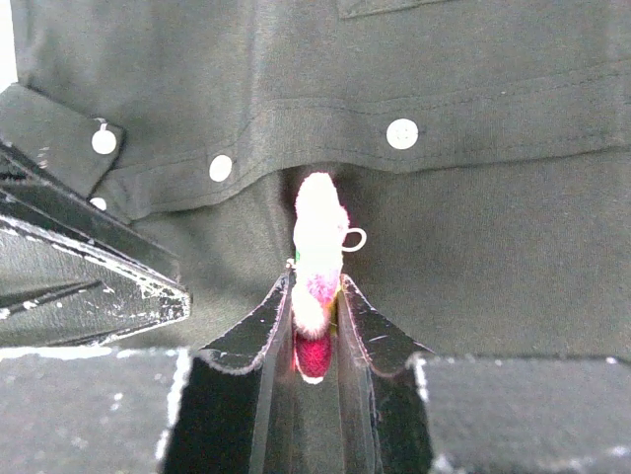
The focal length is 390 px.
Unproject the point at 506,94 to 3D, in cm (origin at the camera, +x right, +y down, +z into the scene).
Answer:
(6.9, -5.4, 14.1)

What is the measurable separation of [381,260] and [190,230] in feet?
0.303

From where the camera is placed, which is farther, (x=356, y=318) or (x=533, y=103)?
(x=533, y=103)

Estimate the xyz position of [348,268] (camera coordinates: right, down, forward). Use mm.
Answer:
(12, 12, 163)

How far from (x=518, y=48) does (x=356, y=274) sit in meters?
0.104

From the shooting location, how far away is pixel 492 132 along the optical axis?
0.470ft

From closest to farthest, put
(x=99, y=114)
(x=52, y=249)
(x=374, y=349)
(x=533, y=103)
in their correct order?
(x=374, y=349) → (x=52, y=249) → (x=533, y=103) → (x=99, y=114)

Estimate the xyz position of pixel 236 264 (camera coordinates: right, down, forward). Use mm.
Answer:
(-38, 11, 175)

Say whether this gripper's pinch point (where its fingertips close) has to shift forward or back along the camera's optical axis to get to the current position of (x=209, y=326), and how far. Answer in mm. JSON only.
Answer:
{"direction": "forward", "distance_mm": 32}

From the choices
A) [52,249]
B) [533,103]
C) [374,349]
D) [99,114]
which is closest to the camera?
[374,349]

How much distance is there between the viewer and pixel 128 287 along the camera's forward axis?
135 mm

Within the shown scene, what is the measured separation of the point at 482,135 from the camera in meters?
0.144

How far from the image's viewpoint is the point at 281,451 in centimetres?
7.8

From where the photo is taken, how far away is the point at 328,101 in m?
0.161

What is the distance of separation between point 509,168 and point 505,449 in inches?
5.26

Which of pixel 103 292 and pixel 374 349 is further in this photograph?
pixel 103 292

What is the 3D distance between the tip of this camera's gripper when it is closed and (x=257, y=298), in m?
0.034

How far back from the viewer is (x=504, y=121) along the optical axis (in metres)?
0.142

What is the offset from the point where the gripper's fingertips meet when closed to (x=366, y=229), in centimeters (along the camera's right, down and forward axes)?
(2.0, -2.1, 1.1)

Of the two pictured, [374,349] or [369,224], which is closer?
[374,349]

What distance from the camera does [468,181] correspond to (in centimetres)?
14.8

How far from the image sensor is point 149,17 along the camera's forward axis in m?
0.193

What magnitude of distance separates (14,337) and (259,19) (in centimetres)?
15.7

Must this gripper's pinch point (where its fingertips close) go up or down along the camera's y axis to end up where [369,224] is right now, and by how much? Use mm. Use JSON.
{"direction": "up", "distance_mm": 23}

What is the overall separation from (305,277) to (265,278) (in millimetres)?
50

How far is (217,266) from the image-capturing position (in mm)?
179

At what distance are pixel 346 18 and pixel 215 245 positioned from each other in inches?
4.49
